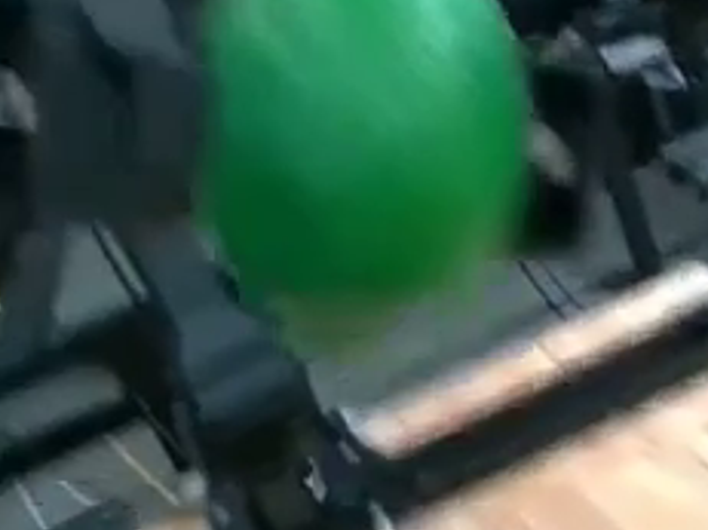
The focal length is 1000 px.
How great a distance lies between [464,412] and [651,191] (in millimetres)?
3096

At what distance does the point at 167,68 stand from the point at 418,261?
5.9cm

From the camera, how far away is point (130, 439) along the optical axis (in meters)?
1.004

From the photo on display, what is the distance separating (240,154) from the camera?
0.604ft

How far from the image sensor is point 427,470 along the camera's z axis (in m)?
0.687

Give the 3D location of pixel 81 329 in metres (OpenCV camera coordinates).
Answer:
(-0.272, 0.067, 1.012)

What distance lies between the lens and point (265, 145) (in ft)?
0.594

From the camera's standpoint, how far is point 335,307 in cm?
18.5

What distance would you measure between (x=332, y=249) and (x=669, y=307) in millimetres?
659

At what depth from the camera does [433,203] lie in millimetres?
180

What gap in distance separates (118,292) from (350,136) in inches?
34.57

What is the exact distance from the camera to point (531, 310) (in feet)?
10.157

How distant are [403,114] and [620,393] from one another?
552mm

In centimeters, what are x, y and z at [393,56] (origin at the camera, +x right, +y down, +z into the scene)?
(0.7, -3.6, 18.0)

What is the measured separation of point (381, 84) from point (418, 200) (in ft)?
0.070

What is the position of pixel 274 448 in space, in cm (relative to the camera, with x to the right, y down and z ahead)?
(-5.2, 12.3, 65.6)

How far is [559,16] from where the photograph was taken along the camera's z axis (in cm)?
366.2

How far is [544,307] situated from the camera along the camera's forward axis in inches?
121.77
